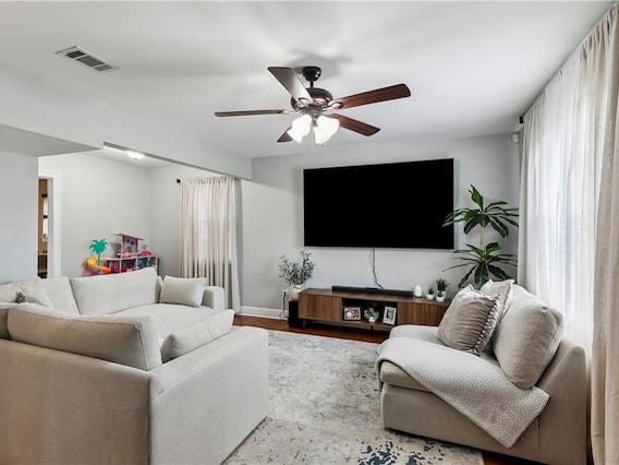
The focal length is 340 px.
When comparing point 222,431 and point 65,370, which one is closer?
point 65,370

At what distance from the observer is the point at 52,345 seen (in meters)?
1.68

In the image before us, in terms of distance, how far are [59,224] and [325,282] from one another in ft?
12.4

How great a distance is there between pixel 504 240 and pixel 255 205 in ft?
11.2

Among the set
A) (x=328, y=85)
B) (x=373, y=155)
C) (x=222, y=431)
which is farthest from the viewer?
(x=373, y=155)

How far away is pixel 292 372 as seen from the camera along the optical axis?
10.4ft

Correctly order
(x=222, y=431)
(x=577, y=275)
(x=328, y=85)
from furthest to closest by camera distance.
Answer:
(x=328, y=85)
(x=577, y=275)
(x=222, y=431)

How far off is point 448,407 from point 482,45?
2213 millimetres

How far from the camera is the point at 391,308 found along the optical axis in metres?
4.26

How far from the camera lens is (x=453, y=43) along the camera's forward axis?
6.96 feet

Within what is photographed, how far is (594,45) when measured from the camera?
196 cm

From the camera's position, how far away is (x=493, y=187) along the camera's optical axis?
422 centimetres

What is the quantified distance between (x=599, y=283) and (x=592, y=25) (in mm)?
1408

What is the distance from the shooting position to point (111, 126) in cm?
297

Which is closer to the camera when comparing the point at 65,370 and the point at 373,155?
the point at 65,370

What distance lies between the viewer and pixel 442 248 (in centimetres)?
435

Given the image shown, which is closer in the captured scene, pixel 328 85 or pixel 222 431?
pixel 222 431

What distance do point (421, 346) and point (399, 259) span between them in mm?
2226

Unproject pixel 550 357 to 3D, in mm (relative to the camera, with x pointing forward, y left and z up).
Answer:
(2028, -1380, -716)

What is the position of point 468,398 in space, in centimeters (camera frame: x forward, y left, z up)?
(204, -92, -97)

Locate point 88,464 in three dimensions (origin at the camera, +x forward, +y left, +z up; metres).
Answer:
(1.52, 1.00, -1.05)

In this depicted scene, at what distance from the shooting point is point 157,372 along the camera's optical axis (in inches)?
60.7

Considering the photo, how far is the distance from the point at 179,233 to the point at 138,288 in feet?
7.01
